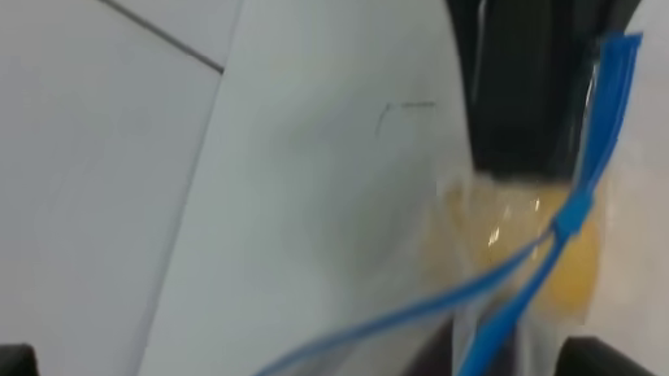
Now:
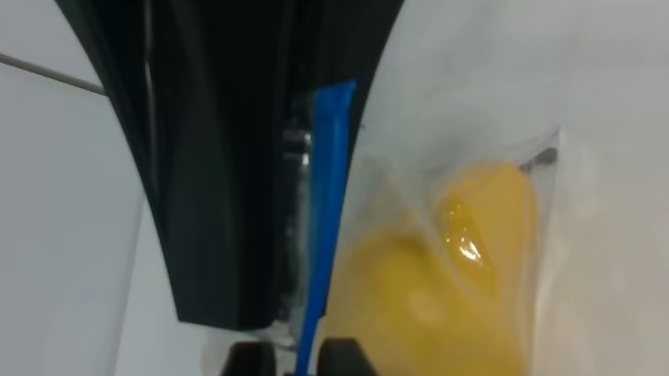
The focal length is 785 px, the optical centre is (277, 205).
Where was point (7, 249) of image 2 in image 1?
[67, 152]
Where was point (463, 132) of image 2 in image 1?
hidden
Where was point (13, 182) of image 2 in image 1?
[77, 93]
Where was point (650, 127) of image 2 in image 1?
out of view
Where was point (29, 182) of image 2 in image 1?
[90, 95]
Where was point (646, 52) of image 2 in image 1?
out of view
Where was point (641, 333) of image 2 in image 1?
out of view
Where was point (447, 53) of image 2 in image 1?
hidden
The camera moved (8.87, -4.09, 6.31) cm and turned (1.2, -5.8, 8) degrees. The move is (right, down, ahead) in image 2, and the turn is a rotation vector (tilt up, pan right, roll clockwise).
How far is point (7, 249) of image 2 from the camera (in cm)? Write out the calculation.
Same point in image 1: (67, 152)
Lens distortion: small
With the camera's turn undone = (67, 152) rotated by (-1.2, 5.8, -8) degrees = (146, 193)
Shift in x = 146 - 7 = 139 px
Pixels from centre = 146 - 277 = -131 px
Depth = (focal length · move right - pixels from centre · move ahead) / shift = (785 · 8.87 - (-131) · 6.31) / 139 = (6962.95 - (-826.61)) / 139 = 7789.56 / 139 = 56.0 cm
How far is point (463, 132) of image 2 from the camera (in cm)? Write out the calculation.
Same point in image 1: hidden, so can't triangulate
Depth by eye ≈ 29.8 cm
